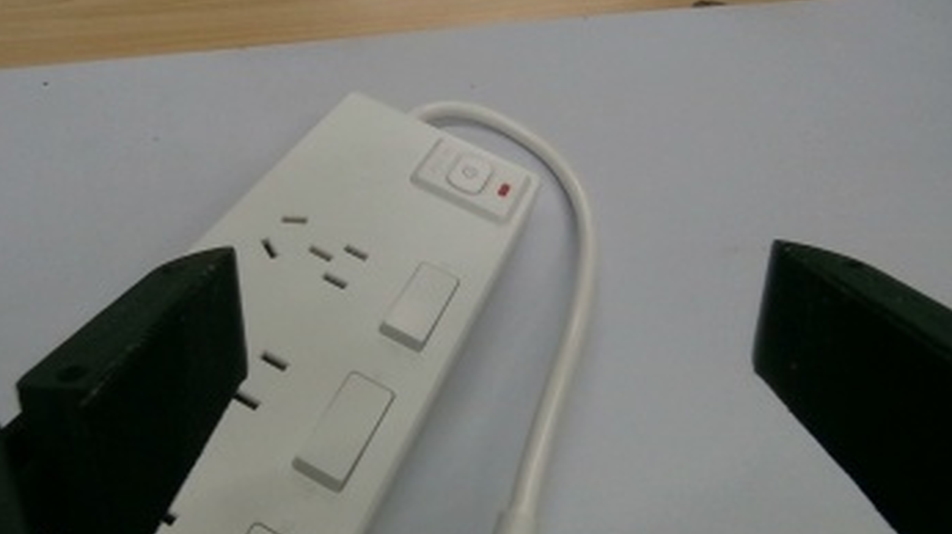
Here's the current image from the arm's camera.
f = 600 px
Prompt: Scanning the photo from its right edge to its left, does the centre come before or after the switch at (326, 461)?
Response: before

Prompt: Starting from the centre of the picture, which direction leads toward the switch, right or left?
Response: left

